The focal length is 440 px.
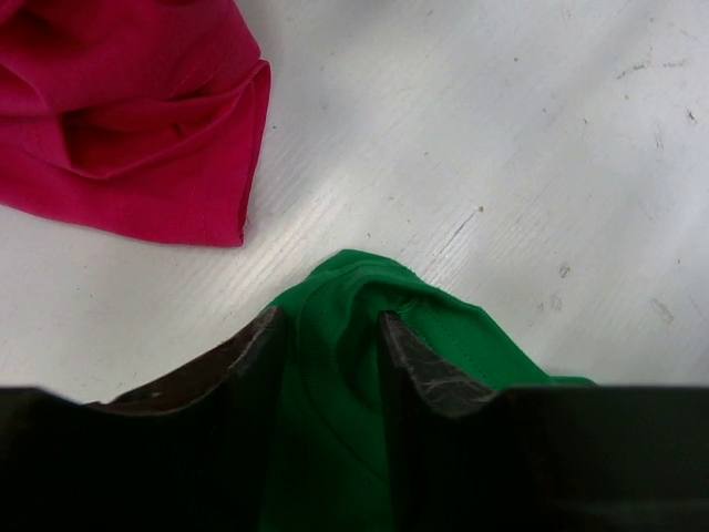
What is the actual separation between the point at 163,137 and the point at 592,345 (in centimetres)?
20.6

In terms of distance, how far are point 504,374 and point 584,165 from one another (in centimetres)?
11.2

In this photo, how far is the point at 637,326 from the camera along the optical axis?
201mm

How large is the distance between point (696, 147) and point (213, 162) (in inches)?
8.89

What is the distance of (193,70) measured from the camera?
158mm

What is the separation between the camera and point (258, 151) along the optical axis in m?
0.187

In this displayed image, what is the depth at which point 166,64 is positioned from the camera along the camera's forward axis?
15.0 cm

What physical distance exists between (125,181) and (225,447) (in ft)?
0.435

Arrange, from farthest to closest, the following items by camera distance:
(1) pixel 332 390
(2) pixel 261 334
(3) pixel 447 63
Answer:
1. (3) pixel 447 63
2. (1) pixel 332 390
3. (2) pixel 261 334

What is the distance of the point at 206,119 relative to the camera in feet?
0.565

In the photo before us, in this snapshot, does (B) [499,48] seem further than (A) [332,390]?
Yes

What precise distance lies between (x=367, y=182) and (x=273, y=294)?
6.4 centimetres

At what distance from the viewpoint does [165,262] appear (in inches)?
7.20

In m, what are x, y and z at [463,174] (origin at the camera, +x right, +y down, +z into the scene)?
(0.053, -0.043, 0.196)

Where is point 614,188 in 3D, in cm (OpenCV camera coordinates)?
(12.6, -3.8, 20.3)

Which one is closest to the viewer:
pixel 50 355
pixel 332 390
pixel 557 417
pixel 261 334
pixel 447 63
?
pixel 557 417

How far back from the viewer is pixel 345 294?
0.510 ft

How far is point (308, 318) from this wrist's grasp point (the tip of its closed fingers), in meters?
0.011

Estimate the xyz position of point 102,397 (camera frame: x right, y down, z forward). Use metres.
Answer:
(-0.101, 0.053, 0.178)

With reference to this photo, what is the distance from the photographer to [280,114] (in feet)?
0.623

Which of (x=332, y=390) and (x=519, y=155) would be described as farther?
(x=519, y=155)

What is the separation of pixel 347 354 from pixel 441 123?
113mm

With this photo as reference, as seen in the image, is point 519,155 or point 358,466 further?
point 519,155

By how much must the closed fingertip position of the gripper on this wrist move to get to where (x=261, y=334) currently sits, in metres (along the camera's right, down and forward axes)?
(-0.017, 0.001, -0.032)

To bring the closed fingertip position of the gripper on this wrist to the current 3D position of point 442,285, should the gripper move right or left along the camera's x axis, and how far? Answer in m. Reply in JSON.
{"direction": "right", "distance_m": 0.048}

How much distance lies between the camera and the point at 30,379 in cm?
17.6

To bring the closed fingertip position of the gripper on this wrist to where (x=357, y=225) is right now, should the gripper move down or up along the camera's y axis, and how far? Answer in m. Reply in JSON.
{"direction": "up", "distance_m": 0.036}
